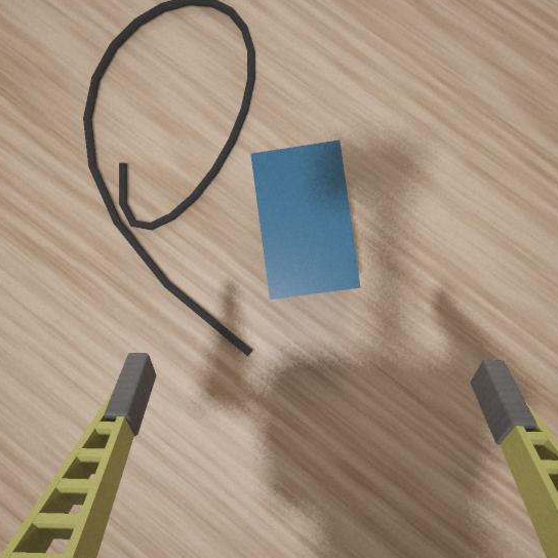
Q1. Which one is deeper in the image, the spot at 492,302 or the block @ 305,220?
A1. the spot at 492,302

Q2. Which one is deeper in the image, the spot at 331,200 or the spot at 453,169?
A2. the spot at 453,169

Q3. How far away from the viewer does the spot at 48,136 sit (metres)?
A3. ~0.232 m

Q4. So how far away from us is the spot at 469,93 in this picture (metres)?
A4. ~0.220 m

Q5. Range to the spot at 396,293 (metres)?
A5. ~0.219 m

